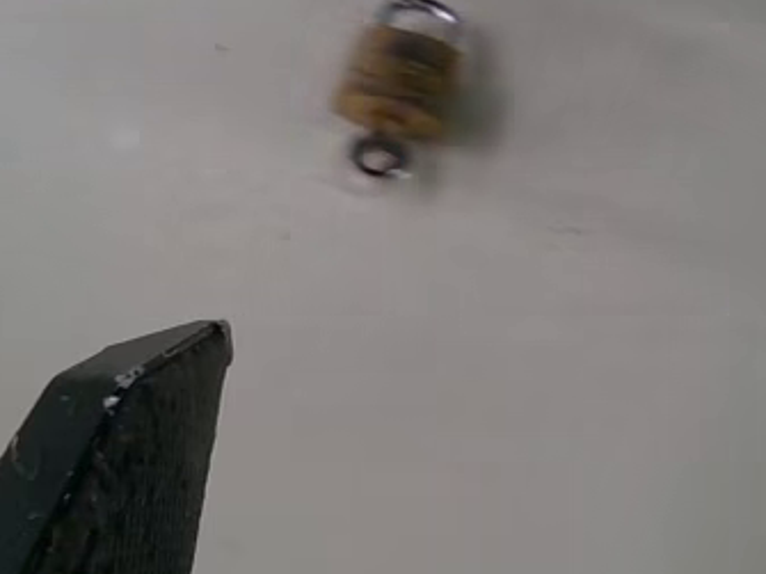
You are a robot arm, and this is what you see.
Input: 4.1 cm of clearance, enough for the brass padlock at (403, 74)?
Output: yep
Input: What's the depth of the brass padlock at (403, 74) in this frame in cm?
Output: 19.4 cm
